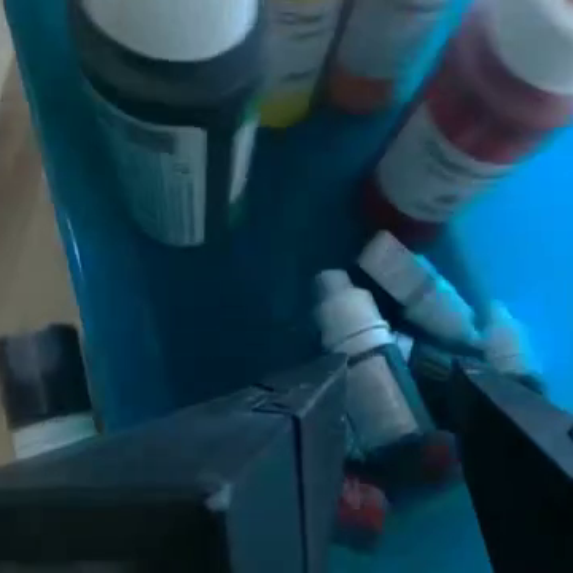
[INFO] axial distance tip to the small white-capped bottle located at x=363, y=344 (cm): 2.0
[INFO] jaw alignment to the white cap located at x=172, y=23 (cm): 3.8 to the left, 6.6 up
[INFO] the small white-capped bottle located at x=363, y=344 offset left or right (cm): 0.9 to the left
